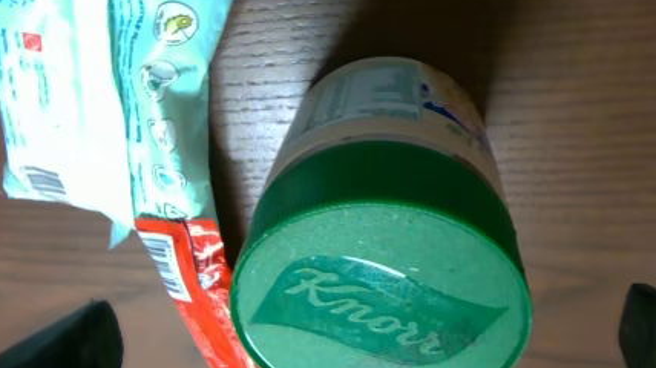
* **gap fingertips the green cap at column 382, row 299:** 1 centimetre
